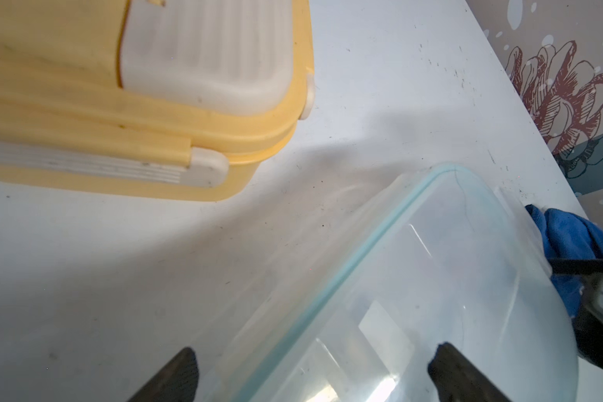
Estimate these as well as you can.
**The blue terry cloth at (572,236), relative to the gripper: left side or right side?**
right

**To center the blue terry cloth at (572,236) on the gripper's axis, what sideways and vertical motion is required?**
32.0 cm right / 8.6 cm down

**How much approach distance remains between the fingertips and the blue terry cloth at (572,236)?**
approximately 20.9 cm

